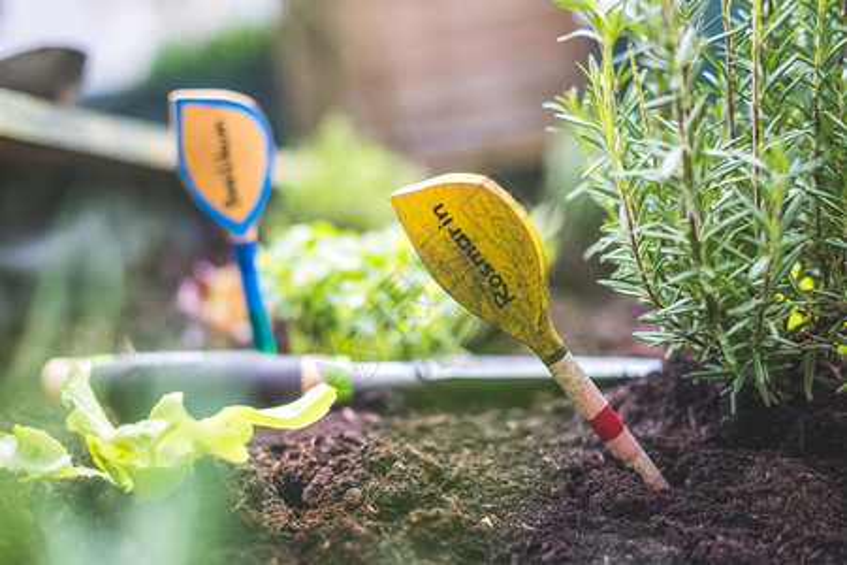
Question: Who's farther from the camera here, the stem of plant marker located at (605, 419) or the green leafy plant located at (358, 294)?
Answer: That would be the green leafy plant.

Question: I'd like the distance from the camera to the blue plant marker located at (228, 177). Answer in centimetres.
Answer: The blue plant marker located at (228, 177) sits about 70.8 centimetres away.

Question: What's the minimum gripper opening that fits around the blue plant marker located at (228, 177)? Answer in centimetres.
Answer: Around 5.8 centimetres, I'd say.

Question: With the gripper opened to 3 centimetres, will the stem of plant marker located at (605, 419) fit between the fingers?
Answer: Yep.

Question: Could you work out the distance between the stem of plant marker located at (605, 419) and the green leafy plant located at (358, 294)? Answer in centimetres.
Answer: It comes to 27.9 centimetres.

